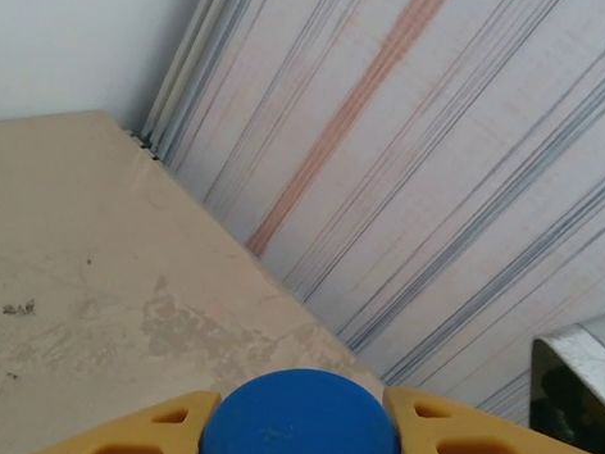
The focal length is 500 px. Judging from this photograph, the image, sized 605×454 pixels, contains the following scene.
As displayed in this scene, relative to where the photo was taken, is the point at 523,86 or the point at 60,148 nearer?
the point at 523,86

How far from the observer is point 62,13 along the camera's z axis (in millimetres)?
622

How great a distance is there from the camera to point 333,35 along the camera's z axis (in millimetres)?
665

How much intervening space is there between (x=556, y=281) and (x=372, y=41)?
0.38m

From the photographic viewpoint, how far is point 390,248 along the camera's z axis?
708 mm

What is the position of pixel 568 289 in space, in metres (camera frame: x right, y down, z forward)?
(0.325, 0.076, 0.609)

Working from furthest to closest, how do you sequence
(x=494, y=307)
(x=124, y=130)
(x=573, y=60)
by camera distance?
1. (x=124, y=130)
2. (x=494, y=307)
3. (x=573, y=60)

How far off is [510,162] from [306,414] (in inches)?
23.34

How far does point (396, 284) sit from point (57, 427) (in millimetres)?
462

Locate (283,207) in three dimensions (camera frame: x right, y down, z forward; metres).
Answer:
(-0.029, -0.031, 0.774)

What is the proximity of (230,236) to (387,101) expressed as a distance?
0.30 meters

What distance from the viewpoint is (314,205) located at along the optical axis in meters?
0.75

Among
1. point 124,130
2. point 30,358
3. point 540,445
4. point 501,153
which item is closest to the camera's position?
point 540,445

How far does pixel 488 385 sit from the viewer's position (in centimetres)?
69.1

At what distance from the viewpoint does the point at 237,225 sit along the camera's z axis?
828 millimetres

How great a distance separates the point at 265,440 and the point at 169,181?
727 mm

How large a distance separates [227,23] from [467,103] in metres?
0.37

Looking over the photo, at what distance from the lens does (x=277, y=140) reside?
2.459ft

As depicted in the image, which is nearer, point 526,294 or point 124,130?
point 526,294

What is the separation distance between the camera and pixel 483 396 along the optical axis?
0.70 metres

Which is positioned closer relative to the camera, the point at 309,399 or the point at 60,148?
the point at 309,399

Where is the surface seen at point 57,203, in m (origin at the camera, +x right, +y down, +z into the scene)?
(-0.303, -0.029, 0.611)

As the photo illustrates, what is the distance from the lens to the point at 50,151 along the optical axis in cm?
66.9
